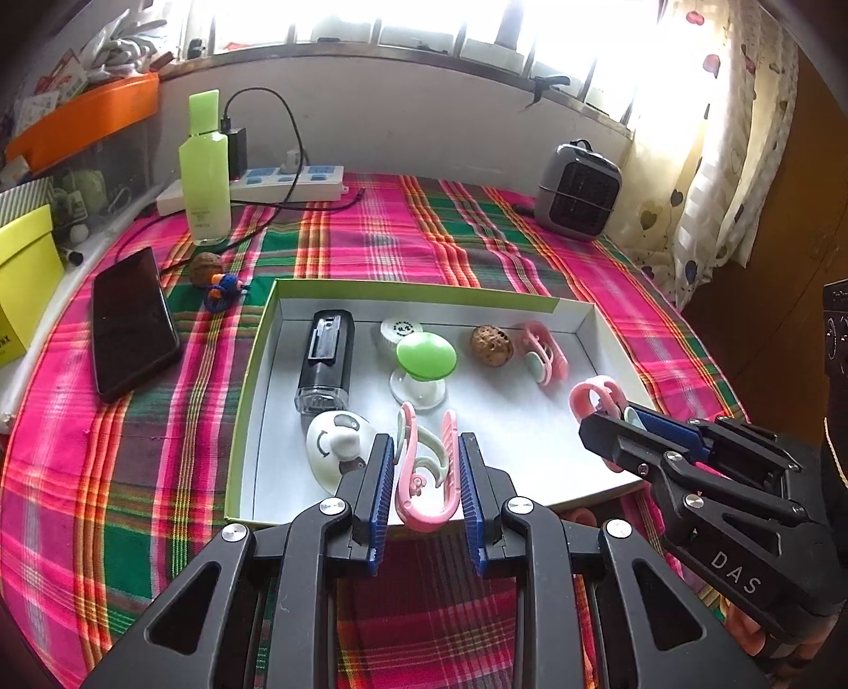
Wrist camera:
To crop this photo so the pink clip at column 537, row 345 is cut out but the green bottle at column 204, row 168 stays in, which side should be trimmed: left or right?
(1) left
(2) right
2
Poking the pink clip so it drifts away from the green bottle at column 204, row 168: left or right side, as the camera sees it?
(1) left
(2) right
1
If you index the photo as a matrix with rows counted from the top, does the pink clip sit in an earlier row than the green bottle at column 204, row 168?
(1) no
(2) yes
1
